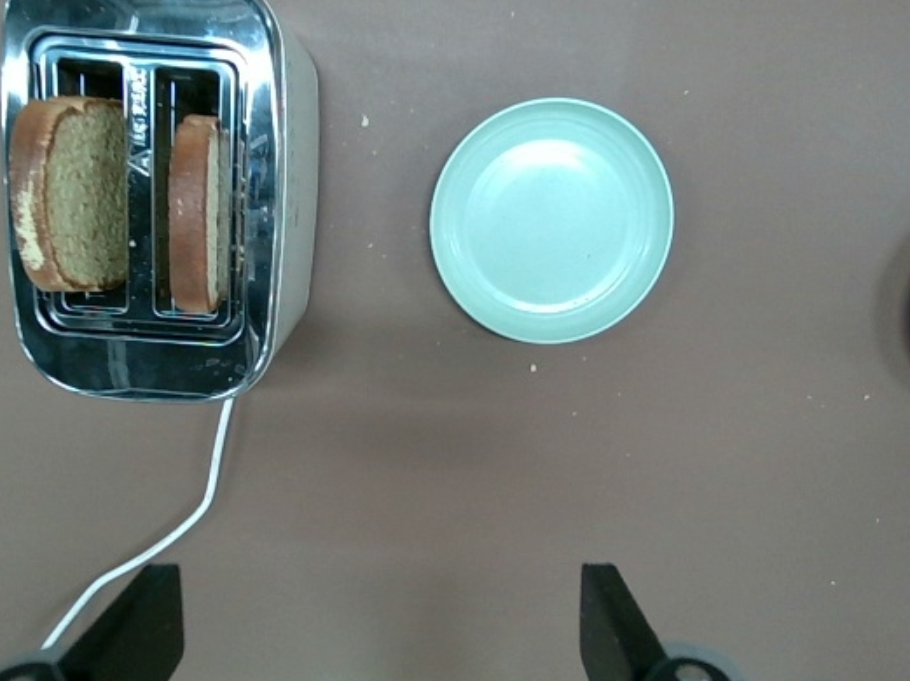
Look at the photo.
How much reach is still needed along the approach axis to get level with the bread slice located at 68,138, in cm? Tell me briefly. 19.2 centimeters along the approach axis.
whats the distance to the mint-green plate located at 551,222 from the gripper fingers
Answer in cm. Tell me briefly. roughly 43.9 centimeters
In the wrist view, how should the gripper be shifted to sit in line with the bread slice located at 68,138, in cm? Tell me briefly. 17.3 centimeters to the left and 14.0 centimeters up, roughly.
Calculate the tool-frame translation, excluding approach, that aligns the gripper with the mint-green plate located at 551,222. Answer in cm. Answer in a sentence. The alignment correction needed for the mint-green plate located at 551,222 in the gripper's frame is 11.3 centimeters to the right and 10.9 centimeters up.
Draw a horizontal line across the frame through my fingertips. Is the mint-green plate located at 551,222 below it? No.
